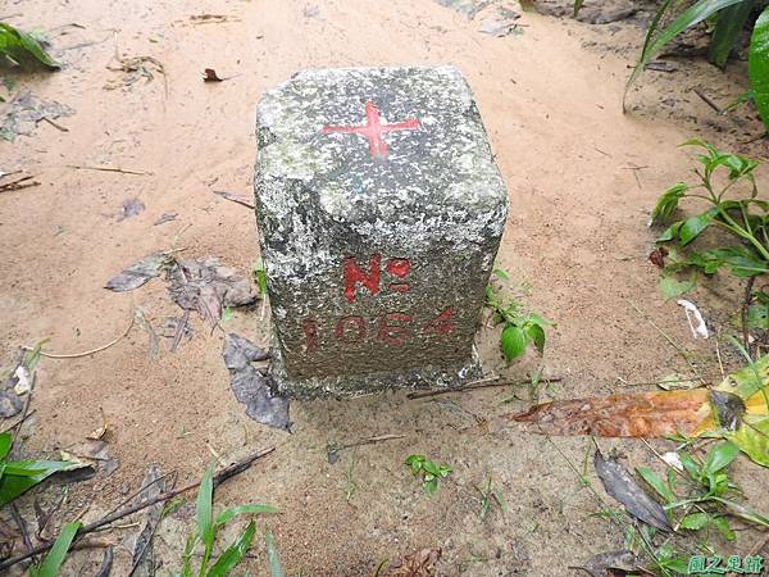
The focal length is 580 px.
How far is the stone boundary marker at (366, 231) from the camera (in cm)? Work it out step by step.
Opposite edges: (380, 66), (380, 390)
Actual span parallel to the image plane ~ 16.7 cm
Span in pixels = 390 - 66 = 324 px
Depth = focal length * actual span / span in pixels = 580 * 16.7 / 324 = 29.9 cm
